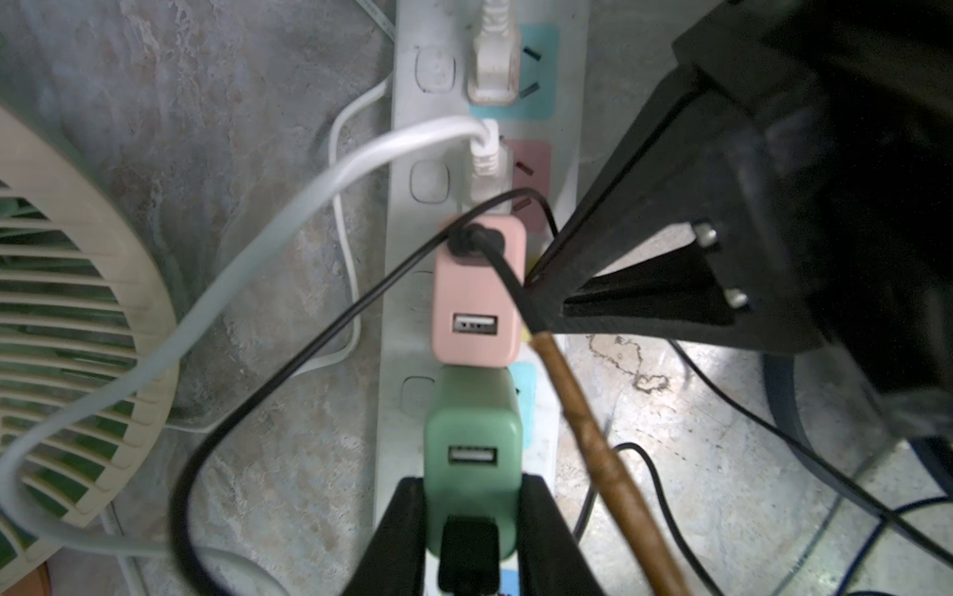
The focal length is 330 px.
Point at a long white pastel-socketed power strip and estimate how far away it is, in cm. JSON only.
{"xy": [438, 26], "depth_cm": 13.4}
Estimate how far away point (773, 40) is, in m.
0.07
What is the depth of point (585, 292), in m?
0.12
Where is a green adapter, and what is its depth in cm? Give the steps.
Location: (474, 427)
Edge pixels: (423, 461), (521, 463)
Size in the image = sqrt((521 - 423)^2 + (463 - 461)^2) = 98 px
True size ≈ 2.2 cm
Distance from the camera = focal length * true size / size in the image = 330 * 2.2 / 98 = 7.4 cm
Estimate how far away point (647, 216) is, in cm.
8.2
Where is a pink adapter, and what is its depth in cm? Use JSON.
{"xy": [478, 324], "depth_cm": 9.4}
